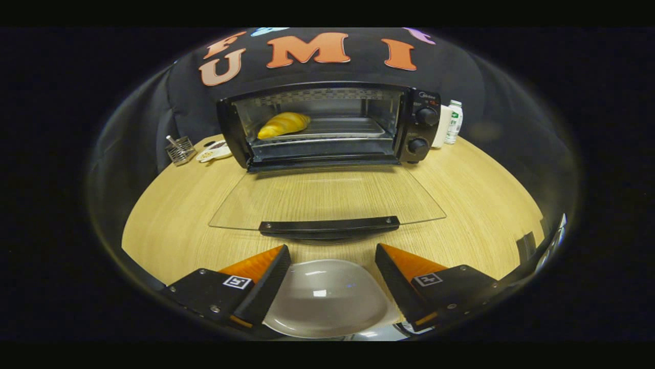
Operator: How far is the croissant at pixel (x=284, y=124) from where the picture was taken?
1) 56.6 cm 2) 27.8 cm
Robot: 2
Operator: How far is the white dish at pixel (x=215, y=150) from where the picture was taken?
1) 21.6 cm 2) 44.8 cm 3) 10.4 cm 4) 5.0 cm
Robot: 2
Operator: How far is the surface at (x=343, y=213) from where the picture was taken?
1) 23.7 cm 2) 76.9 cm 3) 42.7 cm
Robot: 1
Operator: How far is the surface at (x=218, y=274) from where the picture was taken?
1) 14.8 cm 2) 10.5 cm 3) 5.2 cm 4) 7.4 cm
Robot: 4
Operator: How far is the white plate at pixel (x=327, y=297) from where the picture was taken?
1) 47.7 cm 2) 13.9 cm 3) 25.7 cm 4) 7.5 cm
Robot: 2
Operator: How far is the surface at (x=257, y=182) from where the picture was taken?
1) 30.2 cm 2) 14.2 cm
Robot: 1
